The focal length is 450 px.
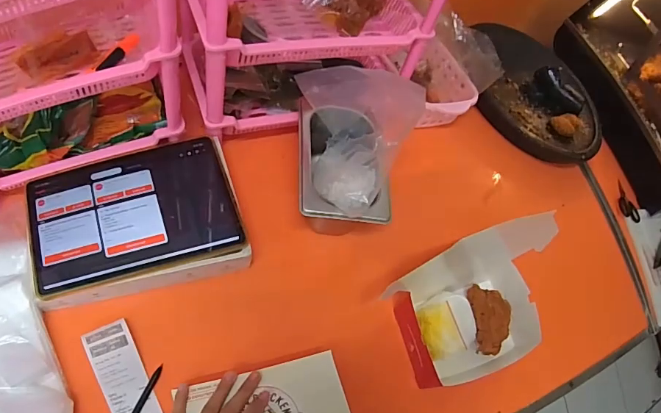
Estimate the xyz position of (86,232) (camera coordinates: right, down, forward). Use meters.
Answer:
(-0.281, 0.026, 0.469)

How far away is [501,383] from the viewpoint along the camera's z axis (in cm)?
72.9

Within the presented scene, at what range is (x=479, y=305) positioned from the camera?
0.57 meters

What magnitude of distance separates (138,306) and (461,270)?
430mm

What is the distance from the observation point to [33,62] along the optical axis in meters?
0.45

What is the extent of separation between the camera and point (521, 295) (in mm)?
586

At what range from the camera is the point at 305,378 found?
1.438 ft

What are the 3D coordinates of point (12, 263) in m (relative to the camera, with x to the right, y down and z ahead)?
(-0.384, 0.062, 0.448)

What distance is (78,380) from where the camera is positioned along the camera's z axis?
42.3cm

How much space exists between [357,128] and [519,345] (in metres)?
0.39

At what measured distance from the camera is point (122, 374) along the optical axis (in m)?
0.44

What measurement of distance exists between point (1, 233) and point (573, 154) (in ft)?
3.11

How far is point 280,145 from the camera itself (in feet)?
2.12

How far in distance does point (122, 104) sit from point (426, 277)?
1.532 feet

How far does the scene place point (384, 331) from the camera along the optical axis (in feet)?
2.07

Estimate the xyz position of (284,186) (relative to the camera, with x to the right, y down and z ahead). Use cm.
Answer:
(-6.5, -2.8, 63.5)
